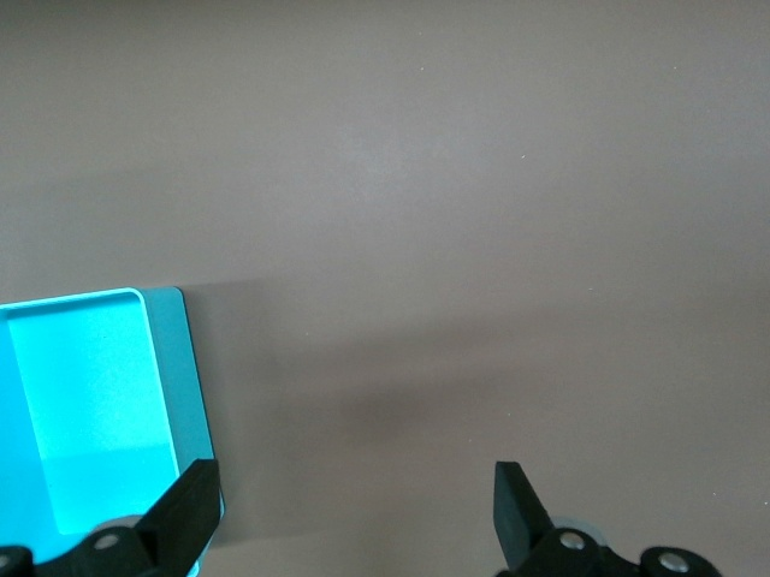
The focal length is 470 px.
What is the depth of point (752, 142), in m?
0.526
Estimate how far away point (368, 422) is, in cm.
58.2
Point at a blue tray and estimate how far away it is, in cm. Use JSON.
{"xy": [102, 417], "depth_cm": 58.6}
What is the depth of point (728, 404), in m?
0.569
